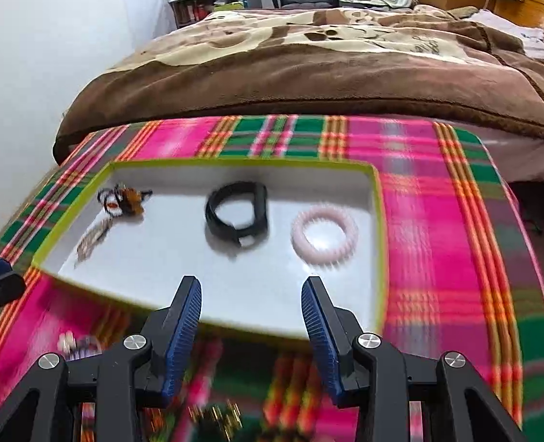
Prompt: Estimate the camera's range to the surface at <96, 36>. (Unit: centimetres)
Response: Roughly 137.8 centimetres.

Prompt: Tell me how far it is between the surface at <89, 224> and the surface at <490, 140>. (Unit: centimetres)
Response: They're about 77.2 centimetres apart.

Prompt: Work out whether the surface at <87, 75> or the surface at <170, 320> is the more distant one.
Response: That's the surface at <87, 75>.

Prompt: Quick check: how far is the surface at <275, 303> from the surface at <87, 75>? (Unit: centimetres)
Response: 189.4 centimetres

